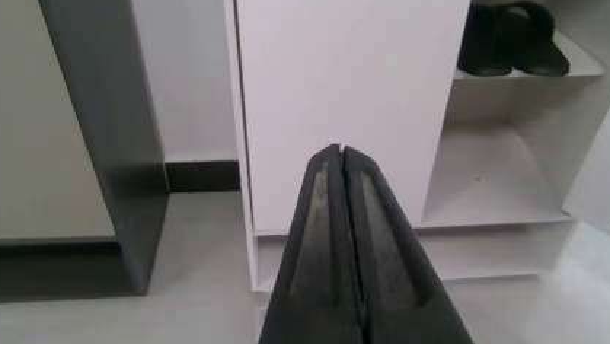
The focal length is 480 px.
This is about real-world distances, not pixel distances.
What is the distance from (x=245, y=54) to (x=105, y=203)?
0.29 meters

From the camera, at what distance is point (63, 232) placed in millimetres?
687

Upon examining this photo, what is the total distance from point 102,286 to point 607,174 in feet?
2.65

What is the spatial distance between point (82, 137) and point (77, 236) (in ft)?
0.57

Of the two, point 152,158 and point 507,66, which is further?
point 152,158

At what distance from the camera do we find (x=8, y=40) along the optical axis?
1.709 feet

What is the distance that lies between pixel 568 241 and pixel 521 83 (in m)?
0.31

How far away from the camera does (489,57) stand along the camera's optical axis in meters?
0.67

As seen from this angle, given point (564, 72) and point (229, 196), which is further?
point (229, 196)

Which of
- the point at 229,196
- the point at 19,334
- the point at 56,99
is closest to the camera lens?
the point at 56,99

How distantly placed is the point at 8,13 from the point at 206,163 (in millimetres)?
507

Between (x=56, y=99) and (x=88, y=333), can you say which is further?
(x=88, y=333)

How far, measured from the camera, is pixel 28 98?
0.56 metres

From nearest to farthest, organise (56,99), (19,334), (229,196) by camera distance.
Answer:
(56,99) → (19,334) → (229,196)

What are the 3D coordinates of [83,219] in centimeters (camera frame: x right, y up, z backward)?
(-32.1, -6.9, -67.7)

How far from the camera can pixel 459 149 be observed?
881 mm

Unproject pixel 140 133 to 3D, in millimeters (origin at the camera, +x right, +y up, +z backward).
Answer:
(-286, 67, -816)

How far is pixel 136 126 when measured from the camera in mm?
791

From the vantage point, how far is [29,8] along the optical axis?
502mm

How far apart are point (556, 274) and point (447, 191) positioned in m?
0.28

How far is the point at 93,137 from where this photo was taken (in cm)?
61.1

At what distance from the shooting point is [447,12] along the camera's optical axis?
1.954ft

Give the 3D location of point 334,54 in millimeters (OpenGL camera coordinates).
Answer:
(38, 155, -628)
